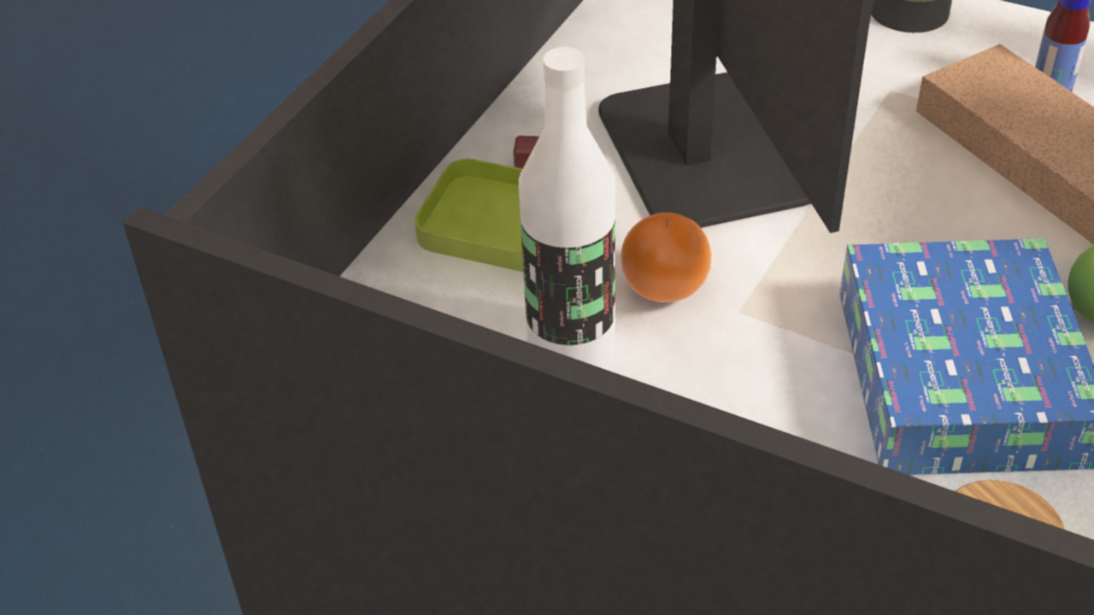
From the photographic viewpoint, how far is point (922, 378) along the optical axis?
1.158 meters

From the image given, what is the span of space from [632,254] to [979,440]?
1.086 ft

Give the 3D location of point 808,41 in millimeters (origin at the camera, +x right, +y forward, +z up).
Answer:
(203, 1138, 206)

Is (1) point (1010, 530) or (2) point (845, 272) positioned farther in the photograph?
(2) point (845, 272)

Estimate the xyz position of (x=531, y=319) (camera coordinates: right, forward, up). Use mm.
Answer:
(-13, 1230, -10)

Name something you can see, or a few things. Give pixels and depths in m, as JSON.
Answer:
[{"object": "bottle", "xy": [568, 224], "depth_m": 1.131}]

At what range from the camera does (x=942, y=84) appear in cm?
146.2

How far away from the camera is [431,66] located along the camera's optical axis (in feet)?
4.554

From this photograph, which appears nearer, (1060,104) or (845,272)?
(845,272)

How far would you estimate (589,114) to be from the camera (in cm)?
151.7

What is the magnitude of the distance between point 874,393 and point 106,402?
156.7cm

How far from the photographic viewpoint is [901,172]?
56.53 inches

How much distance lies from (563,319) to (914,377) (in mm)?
284

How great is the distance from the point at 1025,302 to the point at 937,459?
0.542ft

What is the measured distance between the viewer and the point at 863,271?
1.248 metres

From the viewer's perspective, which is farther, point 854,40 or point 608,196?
point 608,196

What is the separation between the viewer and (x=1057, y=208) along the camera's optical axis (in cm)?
137.5

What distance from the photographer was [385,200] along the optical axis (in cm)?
138.8
